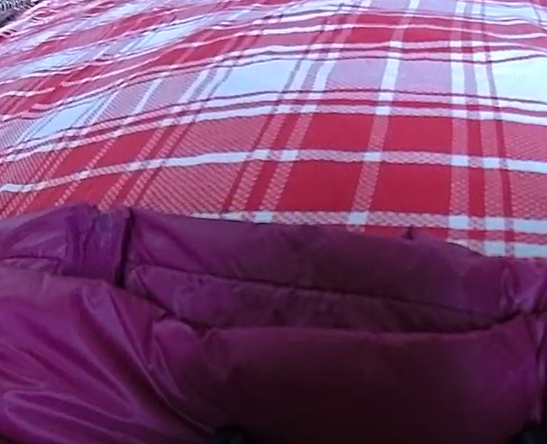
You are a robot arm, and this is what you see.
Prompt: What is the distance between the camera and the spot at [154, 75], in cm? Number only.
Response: 36.5

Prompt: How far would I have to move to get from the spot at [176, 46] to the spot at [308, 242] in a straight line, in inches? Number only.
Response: 13.7

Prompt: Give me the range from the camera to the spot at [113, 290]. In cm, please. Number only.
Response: 12.3

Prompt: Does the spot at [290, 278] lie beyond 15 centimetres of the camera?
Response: nope

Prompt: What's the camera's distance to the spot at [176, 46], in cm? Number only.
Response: 41.2

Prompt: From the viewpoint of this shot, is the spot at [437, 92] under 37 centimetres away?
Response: yep

